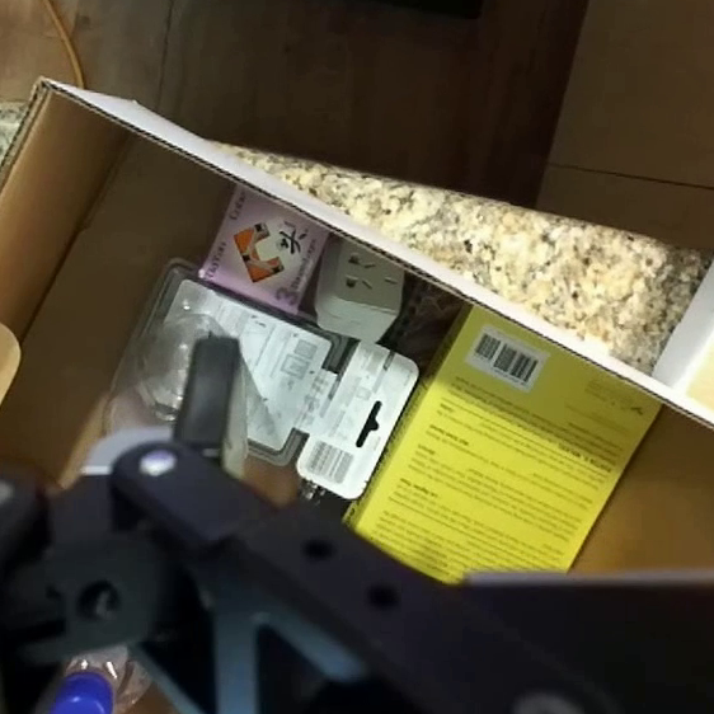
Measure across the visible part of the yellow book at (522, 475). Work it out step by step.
Real span ~ 14.2 cm
Edges: (408, 411), (595, 517)
Span in pixels = sqrt((595 - 408)**2 + (517 - 411)**2) = 215 px
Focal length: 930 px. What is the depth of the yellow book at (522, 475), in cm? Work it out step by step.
Depth = focal length * real span / span in pixels = 930 * 14.2 / 215 = 61.4 cm
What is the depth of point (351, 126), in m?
1.46
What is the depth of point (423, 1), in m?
1.39
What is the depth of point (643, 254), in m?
0.63
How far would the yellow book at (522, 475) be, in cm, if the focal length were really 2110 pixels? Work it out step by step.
Depth = focal length * real span / span in pixels = 2110 * 14.2 / 215 = 139.4 cm
